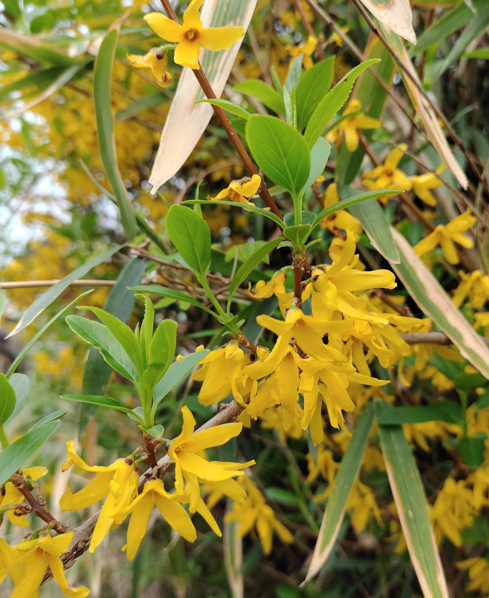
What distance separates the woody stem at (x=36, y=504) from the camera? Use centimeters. 15.1 centimeters
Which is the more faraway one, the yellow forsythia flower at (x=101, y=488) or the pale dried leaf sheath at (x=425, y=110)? the pale dried leaf sheath
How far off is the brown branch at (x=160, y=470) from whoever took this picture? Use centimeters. 14.6 centimeters
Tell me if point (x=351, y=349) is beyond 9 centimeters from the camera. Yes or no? yes
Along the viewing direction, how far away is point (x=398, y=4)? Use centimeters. 17.8 centimeters
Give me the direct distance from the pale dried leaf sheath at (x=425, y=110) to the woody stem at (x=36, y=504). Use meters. 0.223 meters
